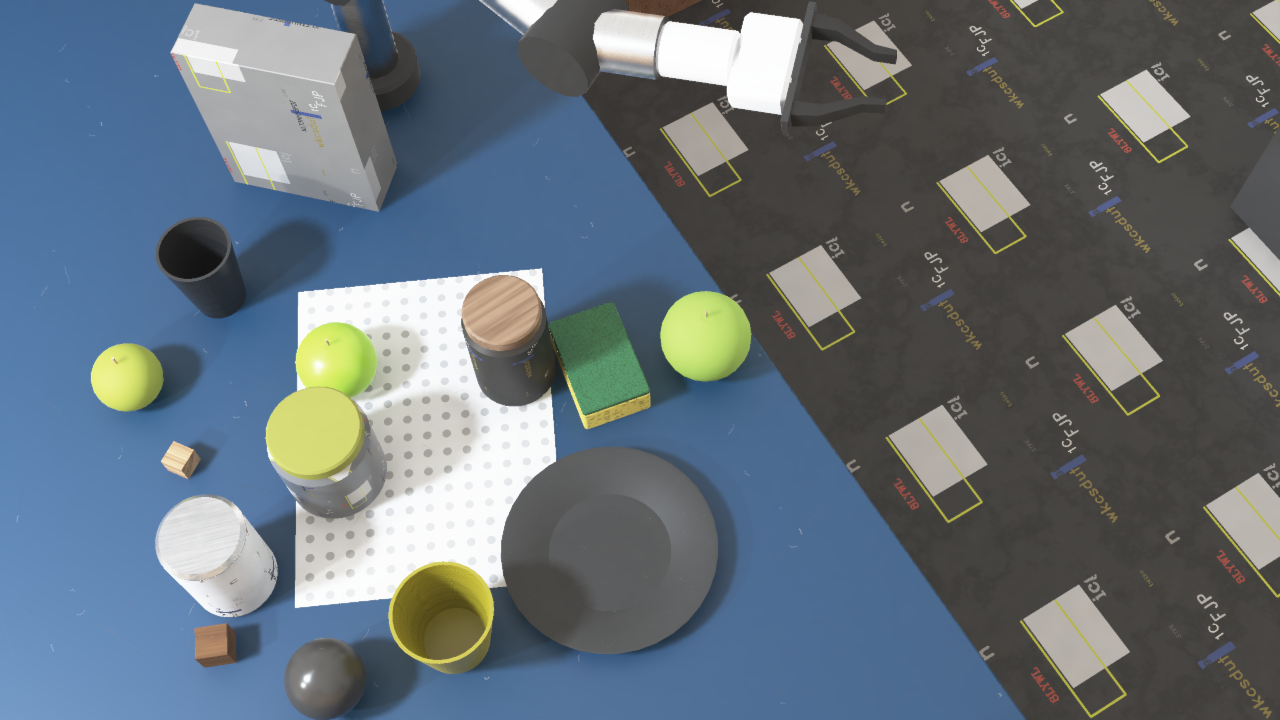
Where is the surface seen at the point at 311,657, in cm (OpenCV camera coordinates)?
(-26.5, 24.0, 118.6)

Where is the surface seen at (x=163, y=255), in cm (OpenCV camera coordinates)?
(-43.6, -9.6, 134.2)

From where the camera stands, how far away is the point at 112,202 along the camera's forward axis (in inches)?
57.68

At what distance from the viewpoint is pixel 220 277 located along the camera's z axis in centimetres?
133.5

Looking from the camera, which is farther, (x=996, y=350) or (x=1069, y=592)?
(x=996, y=350)

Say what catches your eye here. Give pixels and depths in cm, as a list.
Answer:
- sponge [599,365]: 132.7 cm
- block [180,460]: 131.4 cm

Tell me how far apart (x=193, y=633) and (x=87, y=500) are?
16.8 centimetres

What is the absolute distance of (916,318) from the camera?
2071 mm

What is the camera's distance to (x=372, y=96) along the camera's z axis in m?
1.363

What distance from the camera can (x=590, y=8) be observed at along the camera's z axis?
1.119 metres

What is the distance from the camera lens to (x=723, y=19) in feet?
7.604

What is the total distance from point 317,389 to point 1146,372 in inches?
48.88

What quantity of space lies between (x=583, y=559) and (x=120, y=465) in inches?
17.12

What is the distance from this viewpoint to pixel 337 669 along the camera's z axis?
3.882 feet

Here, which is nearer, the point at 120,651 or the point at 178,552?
the point at 178,552

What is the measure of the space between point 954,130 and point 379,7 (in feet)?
3.546

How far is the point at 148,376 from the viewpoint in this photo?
1327 mm

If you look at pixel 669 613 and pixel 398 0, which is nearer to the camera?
pixel 669 613
